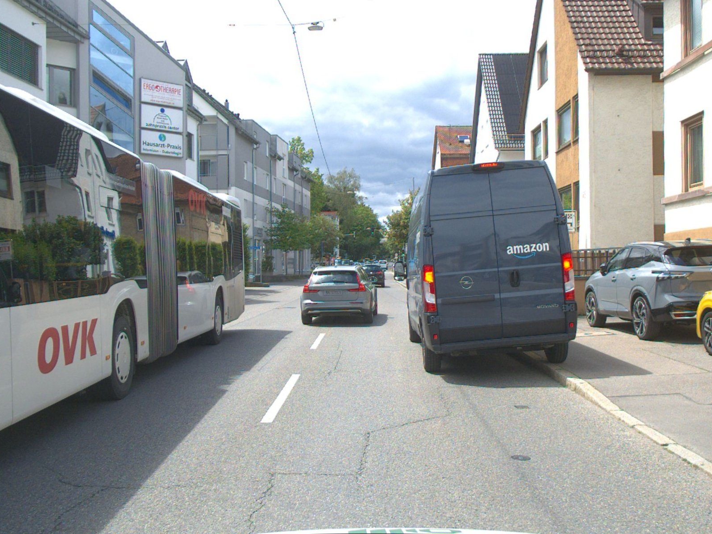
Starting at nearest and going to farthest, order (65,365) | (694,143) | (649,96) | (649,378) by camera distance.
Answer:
(65,365) → (649,378) → (694,143) → (649,96)

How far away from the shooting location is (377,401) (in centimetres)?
789

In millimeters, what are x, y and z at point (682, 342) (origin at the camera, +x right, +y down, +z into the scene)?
(5130, 1134, 11210)

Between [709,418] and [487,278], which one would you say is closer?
[709,418]

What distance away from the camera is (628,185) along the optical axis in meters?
23.0

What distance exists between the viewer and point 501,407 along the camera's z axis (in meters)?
7.55

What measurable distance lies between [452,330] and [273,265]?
5148cm

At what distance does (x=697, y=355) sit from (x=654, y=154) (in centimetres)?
1472

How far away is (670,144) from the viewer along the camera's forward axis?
55.8 ft

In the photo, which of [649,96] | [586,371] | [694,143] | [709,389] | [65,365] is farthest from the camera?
[649,96]

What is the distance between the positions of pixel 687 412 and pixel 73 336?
5.93 metres

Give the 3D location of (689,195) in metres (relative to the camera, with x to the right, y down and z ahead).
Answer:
(7.44, -1.52, 15.88)

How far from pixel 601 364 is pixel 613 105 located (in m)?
15.5

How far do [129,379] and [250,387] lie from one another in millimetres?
1423

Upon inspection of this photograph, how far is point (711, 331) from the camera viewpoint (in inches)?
403

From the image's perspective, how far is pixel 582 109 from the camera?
23.8 m

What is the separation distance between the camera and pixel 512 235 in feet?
30.9

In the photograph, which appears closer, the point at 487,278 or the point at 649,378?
the point at 649,378

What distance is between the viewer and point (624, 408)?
7.28 metres

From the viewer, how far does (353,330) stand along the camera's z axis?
1651cm

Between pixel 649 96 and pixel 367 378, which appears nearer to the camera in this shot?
pixel 367 378

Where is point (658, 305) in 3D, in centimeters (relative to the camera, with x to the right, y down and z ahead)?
(493, 59, 1164)

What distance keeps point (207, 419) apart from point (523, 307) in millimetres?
4393
